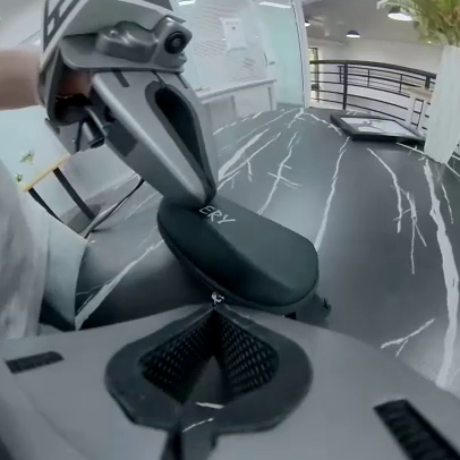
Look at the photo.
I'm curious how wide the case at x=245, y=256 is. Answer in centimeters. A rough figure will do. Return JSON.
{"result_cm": 6}

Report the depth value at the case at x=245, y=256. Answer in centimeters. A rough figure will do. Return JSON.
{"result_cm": 9}

